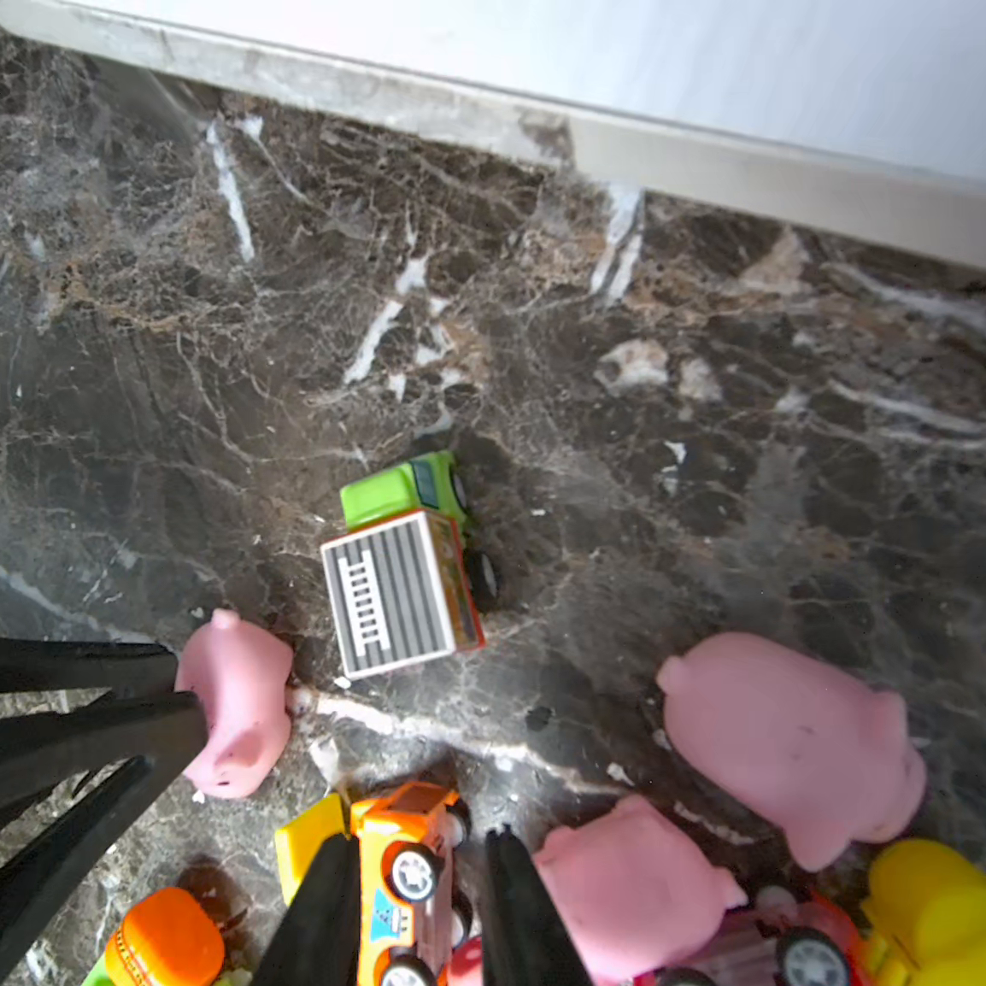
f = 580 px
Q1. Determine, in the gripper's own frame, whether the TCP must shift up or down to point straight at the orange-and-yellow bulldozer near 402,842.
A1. In the gripper's own frame, pointing straight at the orange-and-yellow bulldozer near 402,842 requires the gripper to move down.

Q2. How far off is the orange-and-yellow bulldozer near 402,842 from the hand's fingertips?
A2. From the fingertips, the distance to the orange-and-yellow bulldozer near 402,842 comes to 0.038m.

